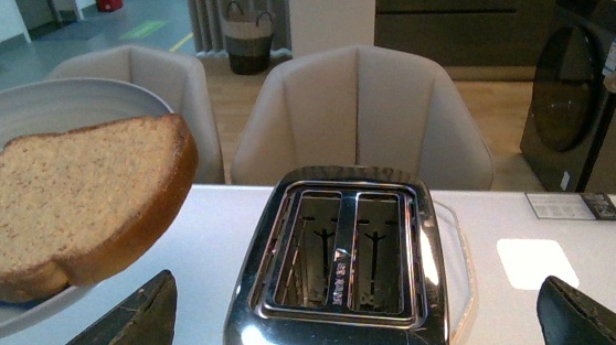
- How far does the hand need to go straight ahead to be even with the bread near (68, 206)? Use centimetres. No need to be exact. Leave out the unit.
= 11
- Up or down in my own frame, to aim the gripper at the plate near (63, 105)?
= down
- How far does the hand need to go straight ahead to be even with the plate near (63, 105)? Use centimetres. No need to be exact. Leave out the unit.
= 22
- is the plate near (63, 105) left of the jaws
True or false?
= True.
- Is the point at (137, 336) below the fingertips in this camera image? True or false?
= True.
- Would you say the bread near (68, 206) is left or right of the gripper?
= left
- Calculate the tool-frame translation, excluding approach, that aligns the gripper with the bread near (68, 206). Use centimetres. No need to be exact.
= 14 left; 5 down
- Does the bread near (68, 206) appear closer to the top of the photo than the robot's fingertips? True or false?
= True.
